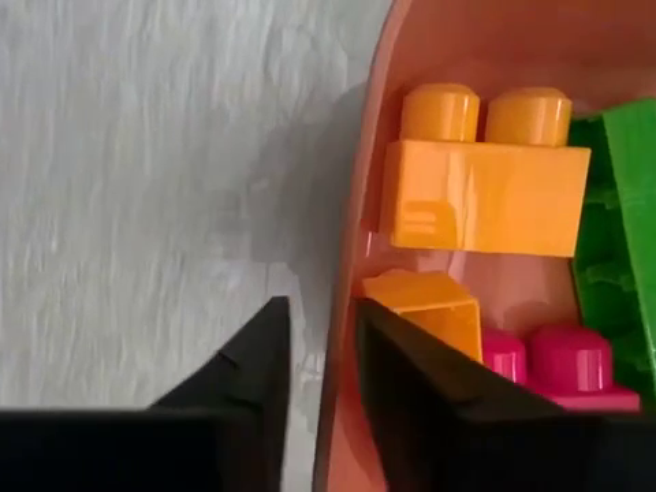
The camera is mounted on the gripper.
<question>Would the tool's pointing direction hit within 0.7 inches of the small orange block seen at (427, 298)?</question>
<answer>no</answer>
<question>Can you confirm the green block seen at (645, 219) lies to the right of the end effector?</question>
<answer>yes</answer>
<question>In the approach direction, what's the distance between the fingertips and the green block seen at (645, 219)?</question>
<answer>roughly 2 inches</answer>
